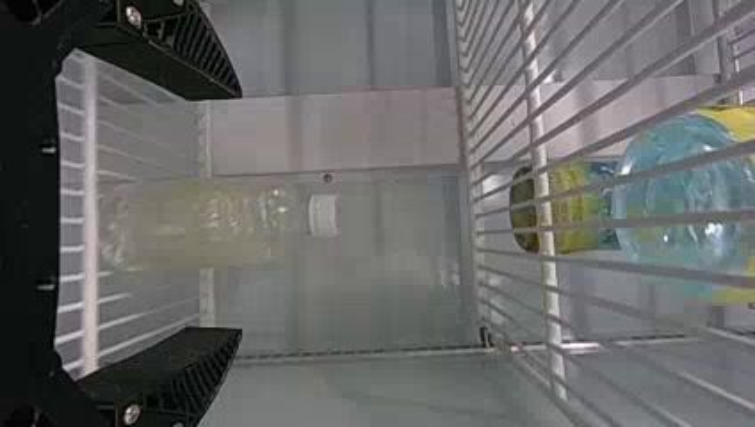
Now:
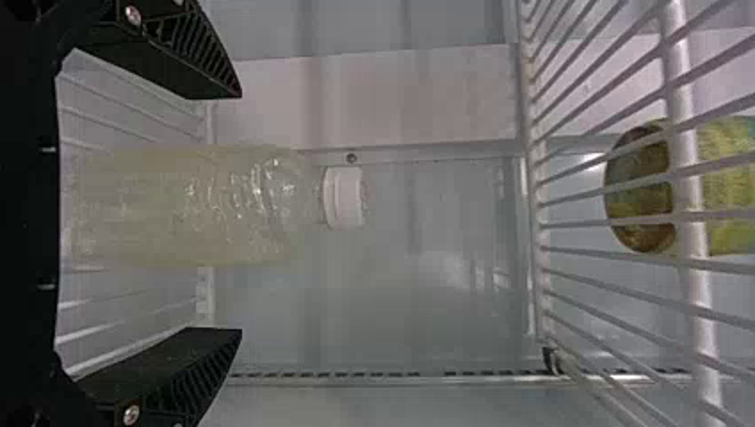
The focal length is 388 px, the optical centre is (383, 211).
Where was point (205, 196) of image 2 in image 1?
[225, 217]
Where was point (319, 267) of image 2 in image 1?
[303, 268]
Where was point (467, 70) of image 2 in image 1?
[421, 108]
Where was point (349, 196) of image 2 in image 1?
[327, 215]
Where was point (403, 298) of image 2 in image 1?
[372, 291]
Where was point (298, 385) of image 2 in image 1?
[287, 363]
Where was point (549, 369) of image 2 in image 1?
[483, 343]
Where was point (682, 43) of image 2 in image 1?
[539, 117]
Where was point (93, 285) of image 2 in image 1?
[112, 287]
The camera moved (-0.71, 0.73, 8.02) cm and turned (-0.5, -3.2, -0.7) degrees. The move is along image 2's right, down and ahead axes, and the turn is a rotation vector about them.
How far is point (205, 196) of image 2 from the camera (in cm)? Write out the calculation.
In image 1: (225, 217)
Lens distortion: small
Without the rotation = (225, 217) rotated by (0.5, 3.2, 0.7) degrees = (250, 212)
Disparity in x = 250 - 205 = 45 px
Pixels from centre = 250 - 383 = -133 px
Depth = (focal length × move right - pixels from centre × move ahead) / disparity = (388 × (-0.71) - (-133) × 8.02) / 45 = (-275.48 - (-1066.66)) / 45 = 791.18 / 45 = 17.6 cm
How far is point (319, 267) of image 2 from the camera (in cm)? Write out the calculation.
In image 1: (303, 268)
Lens distortion: small
Without the rotation = (303, 268) rotated by (0.5, 3.2, 0.7) degrees = (325, 263)
Disparity in x = 325 - 319 = 6 px, too small to triangulate
Estimated depth ≈ 34.5 cm
